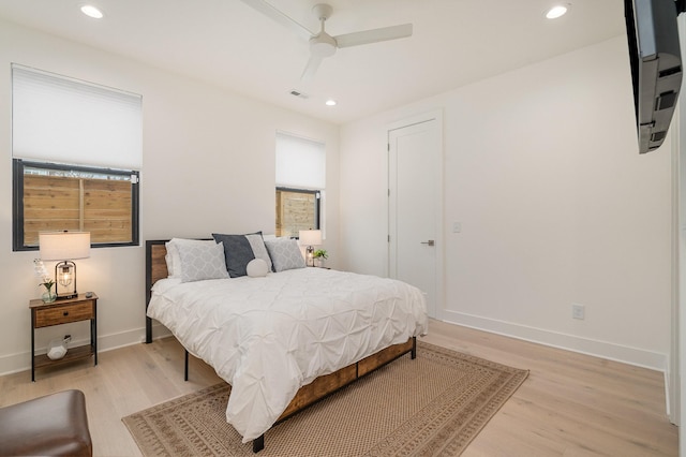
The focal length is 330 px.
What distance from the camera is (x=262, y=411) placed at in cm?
164

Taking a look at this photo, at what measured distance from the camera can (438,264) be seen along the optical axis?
13.4ft

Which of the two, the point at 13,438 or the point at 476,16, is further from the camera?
the point at 476,16

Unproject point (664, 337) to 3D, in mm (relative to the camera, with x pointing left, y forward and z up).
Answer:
(-2635, 2682, -893)

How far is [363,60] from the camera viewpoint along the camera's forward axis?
3.24 meters

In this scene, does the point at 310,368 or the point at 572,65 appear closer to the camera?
the point at 310,368

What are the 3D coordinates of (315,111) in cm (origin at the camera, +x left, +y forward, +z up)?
(39, 470, 169)

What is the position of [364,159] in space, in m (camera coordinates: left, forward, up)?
(-0.34, 4.99, 1.06)

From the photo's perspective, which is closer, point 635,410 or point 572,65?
point 635,410

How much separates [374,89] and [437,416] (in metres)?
3.43

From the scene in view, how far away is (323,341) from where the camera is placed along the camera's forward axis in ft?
6.61

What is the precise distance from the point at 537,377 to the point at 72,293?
3924 millimetres

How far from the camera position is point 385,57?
318 centimetres

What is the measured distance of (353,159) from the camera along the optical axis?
17.0 ft

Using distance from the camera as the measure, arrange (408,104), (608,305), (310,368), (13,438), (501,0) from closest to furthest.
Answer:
(13,438) < (310,368) < (501,0) < (608,305) < (408,104)

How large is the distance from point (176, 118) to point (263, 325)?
2.81 m

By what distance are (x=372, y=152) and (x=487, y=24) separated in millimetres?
2403

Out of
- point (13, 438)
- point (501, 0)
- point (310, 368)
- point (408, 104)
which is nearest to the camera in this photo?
point (13, 438)

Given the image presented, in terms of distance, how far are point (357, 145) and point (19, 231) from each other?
400 cm

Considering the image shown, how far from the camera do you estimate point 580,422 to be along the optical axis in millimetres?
1990

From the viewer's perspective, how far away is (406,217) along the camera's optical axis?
447 centimetres

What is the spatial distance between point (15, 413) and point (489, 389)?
262 centimetres

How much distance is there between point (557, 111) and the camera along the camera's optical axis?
320 cm
